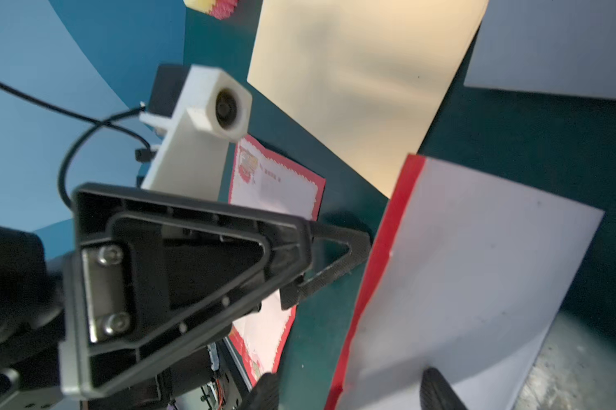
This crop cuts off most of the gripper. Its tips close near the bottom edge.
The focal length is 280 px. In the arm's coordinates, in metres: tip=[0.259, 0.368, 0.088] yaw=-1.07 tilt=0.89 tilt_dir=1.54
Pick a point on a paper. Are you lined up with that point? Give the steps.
Paper: at (354, 64)
Spot straight below the gripper: (341, 390)
Offset right in the picture ≈ -0.064 m (measured in the arm's xy plane; from this camera angle, the point appears right of the landing spot)
Offset up in the picture ≈ 0.149 m
Picture right, in the arm's axes = (cos(yaw), sin(yaw)) = (cos(-1.07), sin(-1.07)) = (0.480, -0.877)
Picture up, in the arm's axes = (-sin(yaw), cos(yaw)) = (0.877, 0.480)
Move = offset right * picture right + offset up * picture up = -0.064 * (0.480, -0.877) + 0.149 * (0.877, 0.480) = (0.100, 0.128) m
Target = tip + move = (0.259, 0.368) + (0.100, 0.128) = (0.359, 0.496) m
Length of the move = sqrt(0.100^2 + 0.128^2) = 0.162 m
Lined up (within 0.02 m)? 0.162 >= 0.02, so no
